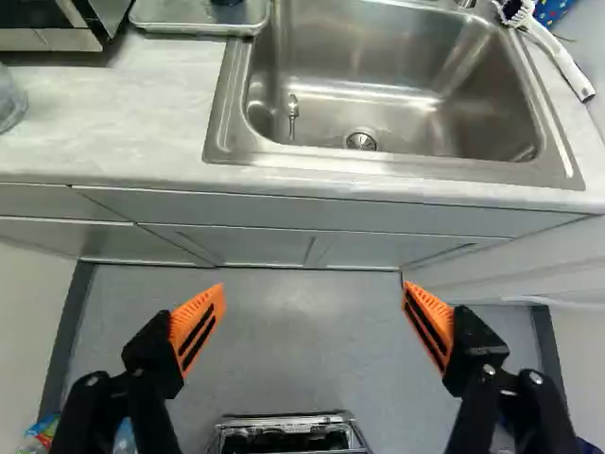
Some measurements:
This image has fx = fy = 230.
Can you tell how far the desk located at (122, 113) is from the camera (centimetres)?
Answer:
33.7cm.
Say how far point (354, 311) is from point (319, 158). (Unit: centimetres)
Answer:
Around 90.2cm, point to point.
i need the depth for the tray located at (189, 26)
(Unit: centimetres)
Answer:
Its depth is about 37.8cm.
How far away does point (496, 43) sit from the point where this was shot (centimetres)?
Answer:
That's 48.3cm.
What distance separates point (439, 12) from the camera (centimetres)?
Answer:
48.8cm, roughly.
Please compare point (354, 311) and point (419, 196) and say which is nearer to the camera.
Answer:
Point (419, 196) is in front.
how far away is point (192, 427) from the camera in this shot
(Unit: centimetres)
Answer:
Depth: 89.0cm.
